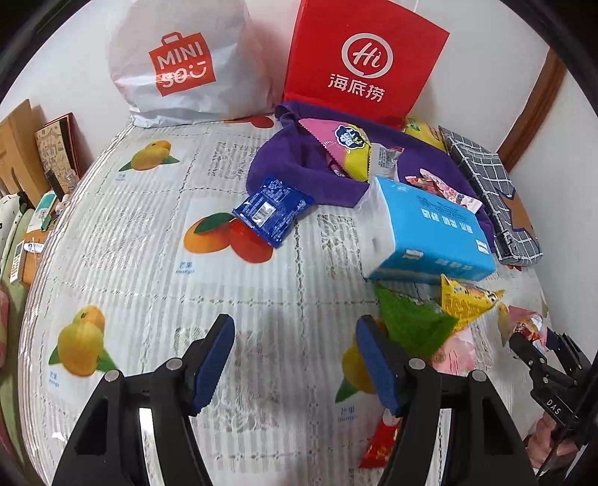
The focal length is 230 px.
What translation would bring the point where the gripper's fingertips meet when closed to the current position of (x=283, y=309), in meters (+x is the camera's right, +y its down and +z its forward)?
(-0.009, 0.004, 0.047)

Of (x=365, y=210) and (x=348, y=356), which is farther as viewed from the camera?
(x=365, y=210)

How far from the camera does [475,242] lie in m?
0.187

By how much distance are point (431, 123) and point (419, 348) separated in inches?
22.39

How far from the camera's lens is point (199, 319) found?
0.159m

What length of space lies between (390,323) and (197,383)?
150mm

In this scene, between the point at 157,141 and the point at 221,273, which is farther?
the point at 157,141

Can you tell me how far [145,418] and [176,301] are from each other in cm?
9.7

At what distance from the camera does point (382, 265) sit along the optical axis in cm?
18.3

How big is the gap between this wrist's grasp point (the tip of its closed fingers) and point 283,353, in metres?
0.044

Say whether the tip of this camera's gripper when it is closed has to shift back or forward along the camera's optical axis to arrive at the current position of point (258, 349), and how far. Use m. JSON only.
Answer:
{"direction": "forward", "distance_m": 0.026}

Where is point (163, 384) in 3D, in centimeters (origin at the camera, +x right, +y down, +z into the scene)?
(-4.5, 4.3, 6.0)

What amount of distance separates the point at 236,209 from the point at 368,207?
12.6cm

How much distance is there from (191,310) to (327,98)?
37.1cm

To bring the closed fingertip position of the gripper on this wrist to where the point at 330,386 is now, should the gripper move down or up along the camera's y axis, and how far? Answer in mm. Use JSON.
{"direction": "down", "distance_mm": 58}

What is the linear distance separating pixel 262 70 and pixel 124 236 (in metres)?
0.310

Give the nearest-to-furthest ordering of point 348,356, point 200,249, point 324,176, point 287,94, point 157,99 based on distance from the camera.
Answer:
1. point 348,356
2. point 200,249
3. point 324,176
4. point 157,99
5. point 287,94

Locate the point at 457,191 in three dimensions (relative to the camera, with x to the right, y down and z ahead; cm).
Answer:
(29.1, -12.3, 32.3)

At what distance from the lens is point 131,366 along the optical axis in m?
0.125

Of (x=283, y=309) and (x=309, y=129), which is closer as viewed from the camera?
(x=283, y=309)

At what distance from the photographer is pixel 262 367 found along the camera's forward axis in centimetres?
15.0

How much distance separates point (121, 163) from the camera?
0.225m

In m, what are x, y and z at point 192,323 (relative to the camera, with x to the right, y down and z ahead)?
(-0.077, 0.048, 0.156)

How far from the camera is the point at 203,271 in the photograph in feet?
0.588

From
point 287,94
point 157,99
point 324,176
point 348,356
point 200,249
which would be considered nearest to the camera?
point 348,356

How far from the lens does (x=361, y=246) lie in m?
0.217

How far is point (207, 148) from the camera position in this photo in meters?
0.264
